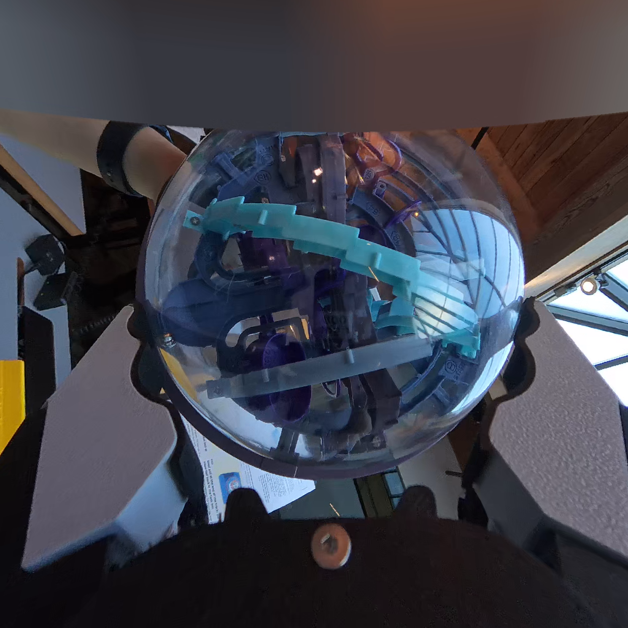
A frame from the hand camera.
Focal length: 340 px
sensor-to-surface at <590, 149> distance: 1.991 m.
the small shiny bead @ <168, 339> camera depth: 0.119 m.
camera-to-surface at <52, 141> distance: 0.285 m.
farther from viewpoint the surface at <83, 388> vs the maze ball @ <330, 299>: The maze ball @ <330, 299>.
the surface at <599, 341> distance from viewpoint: 3.161 m.
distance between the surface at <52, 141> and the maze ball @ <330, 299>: 0.308 m.
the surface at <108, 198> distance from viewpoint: 2.952 m.
